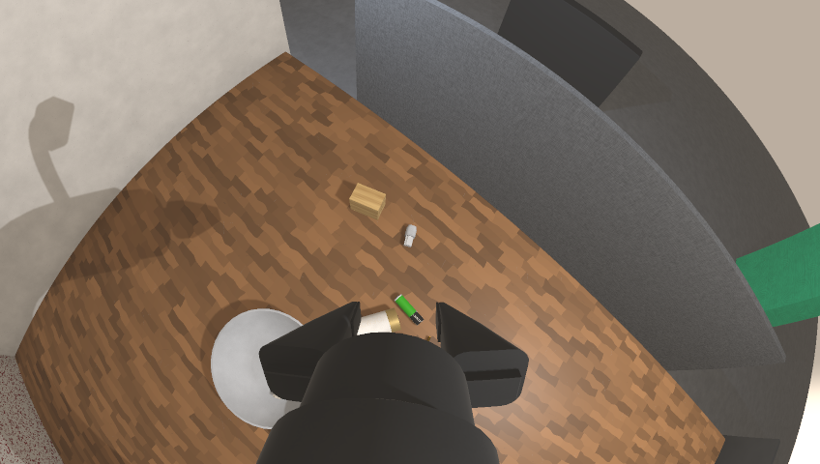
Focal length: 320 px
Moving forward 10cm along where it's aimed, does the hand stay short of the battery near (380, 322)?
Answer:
yes
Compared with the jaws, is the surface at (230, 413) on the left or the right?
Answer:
left
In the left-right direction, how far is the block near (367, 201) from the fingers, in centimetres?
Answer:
left by 6.2cm
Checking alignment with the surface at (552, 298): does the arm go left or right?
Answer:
right
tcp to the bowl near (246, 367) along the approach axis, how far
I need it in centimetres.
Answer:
about 17.9cm
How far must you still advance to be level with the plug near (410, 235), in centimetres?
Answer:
about 31.9cm
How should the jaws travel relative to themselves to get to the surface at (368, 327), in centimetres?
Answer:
left by 5.3cm, down by 15.3cm, forward by 21.7cm
